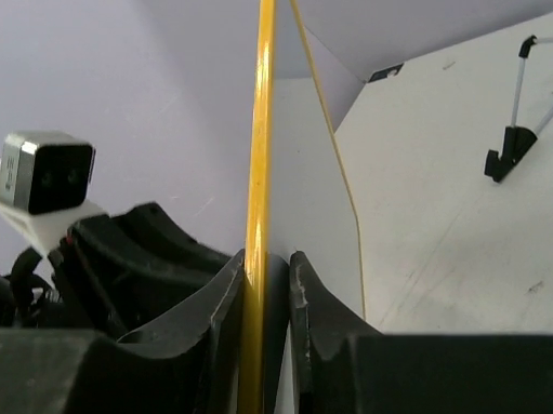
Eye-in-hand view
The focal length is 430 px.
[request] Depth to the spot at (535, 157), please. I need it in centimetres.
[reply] 48.5 cm
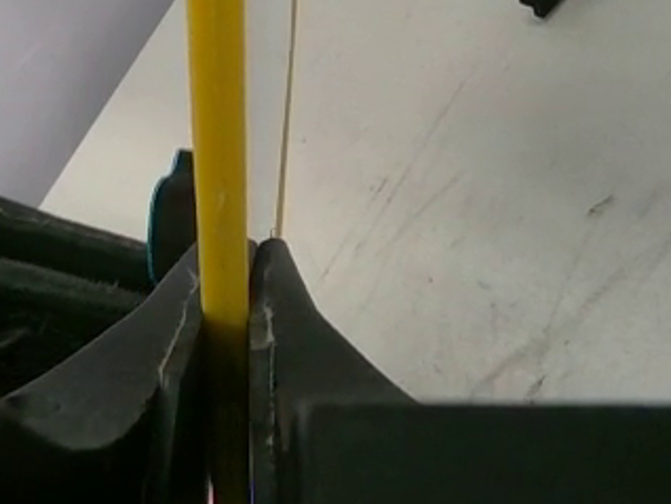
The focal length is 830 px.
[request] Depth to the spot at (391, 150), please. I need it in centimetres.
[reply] 57.9 cm
